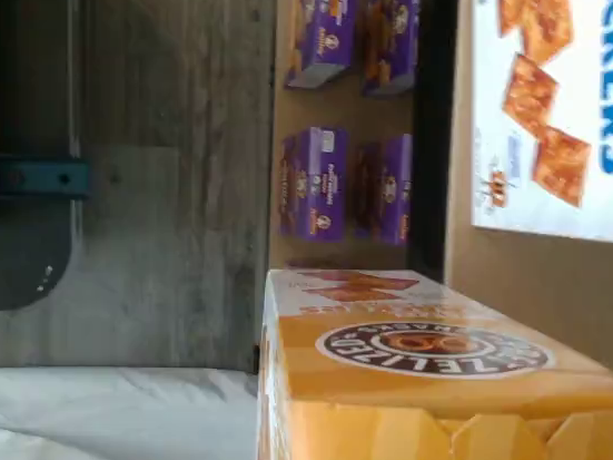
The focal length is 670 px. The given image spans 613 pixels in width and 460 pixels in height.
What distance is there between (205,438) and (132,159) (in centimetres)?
43.6

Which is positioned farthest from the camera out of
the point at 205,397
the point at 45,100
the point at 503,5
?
the point at 205,397

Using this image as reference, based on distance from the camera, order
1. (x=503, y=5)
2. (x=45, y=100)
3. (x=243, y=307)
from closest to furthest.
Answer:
(x=503, y=5)
(x=45, y=100)
(x=243, y=307)

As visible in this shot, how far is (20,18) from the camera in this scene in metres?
0.68

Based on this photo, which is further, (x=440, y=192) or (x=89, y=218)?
(x=89, y=218)

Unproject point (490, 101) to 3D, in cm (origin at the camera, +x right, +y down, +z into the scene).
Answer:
(9.3, -6.5, 34.3)

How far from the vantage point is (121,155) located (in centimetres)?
102.9

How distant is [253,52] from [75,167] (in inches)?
18.54

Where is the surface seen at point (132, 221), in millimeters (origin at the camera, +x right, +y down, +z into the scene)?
(-269, -14, 1037)

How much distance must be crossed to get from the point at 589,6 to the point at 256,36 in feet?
2.79

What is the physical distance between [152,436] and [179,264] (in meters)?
0.26

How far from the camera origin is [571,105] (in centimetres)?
27.6

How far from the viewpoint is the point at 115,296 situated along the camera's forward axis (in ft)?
3.40

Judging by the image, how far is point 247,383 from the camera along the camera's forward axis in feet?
3.36

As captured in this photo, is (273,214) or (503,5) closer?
(503,5)

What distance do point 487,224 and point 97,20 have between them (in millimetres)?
835

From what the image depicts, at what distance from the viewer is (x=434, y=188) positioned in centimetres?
39.7

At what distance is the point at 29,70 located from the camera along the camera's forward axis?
689 mm

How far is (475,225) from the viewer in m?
0.37

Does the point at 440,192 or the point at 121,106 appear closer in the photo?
the point at 440,192

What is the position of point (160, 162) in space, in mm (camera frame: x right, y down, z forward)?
(-227, -105, 1042)

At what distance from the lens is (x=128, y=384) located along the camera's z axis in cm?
99.7

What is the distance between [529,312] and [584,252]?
0.154 ft
